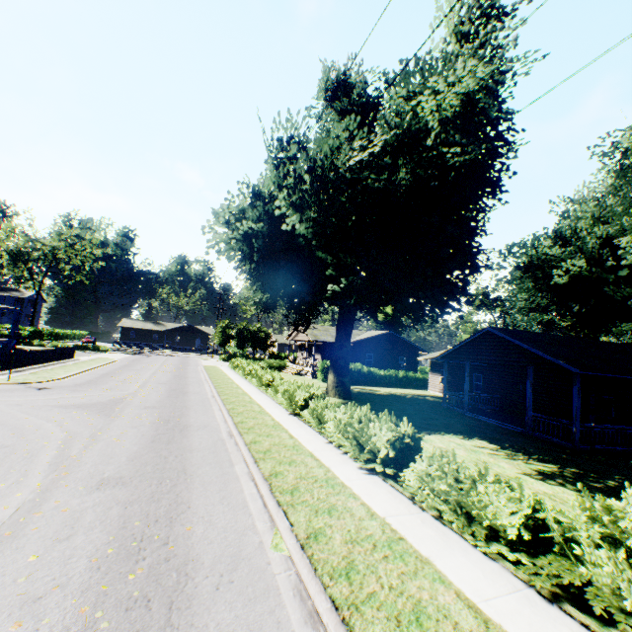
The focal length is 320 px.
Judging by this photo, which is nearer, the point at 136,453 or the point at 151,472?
the point at 151,472

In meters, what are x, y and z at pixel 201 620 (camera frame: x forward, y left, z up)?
(3.76, 1.36, -3.62)

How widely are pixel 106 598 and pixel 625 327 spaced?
2879 inches

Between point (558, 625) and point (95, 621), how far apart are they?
5695 millimetres

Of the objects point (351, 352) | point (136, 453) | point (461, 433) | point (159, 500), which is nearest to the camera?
point (159, 500)

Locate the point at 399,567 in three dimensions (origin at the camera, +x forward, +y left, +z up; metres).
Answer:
(4.91, -1.30, -3.90)

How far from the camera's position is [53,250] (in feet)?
187

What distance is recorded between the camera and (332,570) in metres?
4.69

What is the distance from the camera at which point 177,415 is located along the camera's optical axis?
44.1ft

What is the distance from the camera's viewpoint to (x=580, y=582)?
15.2 feet

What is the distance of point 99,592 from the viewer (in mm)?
4012

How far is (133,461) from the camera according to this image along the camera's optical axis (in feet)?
26.8

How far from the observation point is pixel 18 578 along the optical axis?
4.09 meters

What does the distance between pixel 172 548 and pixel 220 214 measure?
18.7 metres

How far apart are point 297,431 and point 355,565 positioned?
7742 millimetres

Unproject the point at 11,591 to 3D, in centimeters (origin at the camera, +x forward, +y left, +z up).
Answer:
(389, 375, -338)

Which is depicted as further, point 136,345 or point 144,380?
point 136,345

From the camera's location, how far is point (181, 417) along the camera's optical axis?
13180 mm

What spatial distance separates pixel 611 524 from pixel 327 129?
24888 millimetres

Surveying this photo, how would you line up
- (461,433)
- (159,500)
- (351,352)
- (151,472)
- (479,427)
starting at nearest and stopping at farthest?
(159,500) → (151,472) → (461,433) → (479,427) → (351,352)

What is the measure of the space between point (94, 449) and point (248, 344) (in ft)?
152

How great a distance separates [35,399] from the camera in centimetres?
1362

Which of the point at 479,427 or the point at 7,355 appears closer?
the point at 479,427
